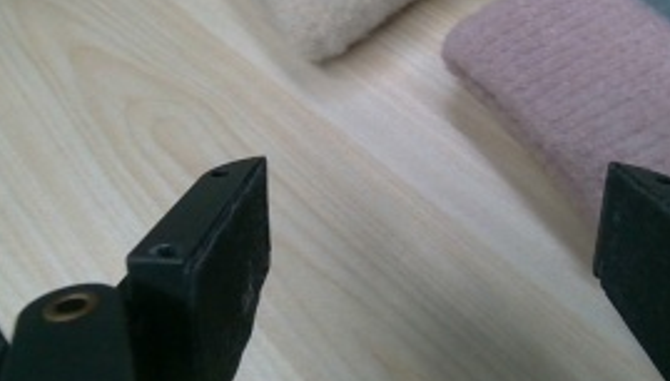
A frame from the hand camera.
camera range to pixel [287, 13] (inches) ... 6
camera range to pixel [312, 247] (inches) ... 6
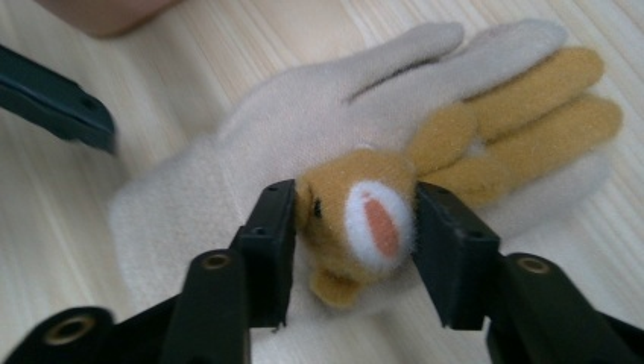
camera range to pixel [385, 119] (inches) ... 4
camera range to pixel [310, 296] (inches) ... 4
